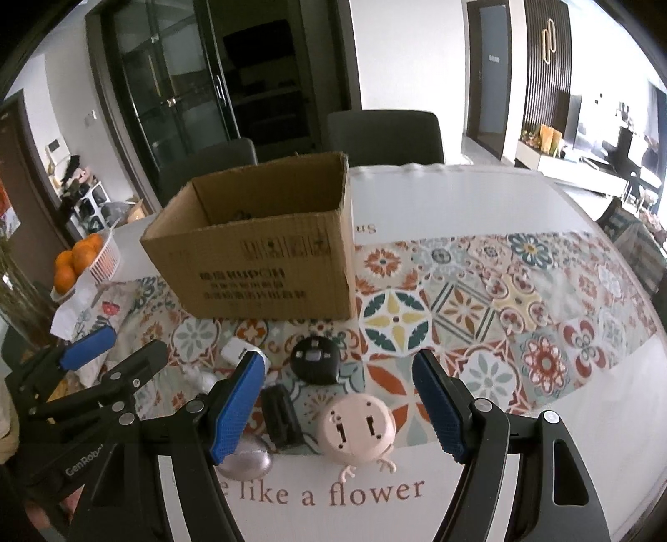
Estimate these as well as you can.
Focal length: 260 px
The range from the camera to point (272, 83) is 219.4 cm.
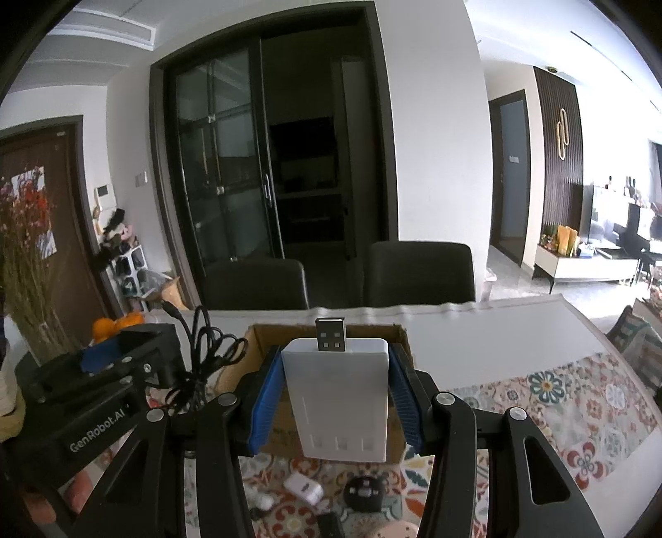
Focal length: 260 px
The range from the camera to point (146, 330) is 13.7 cm.
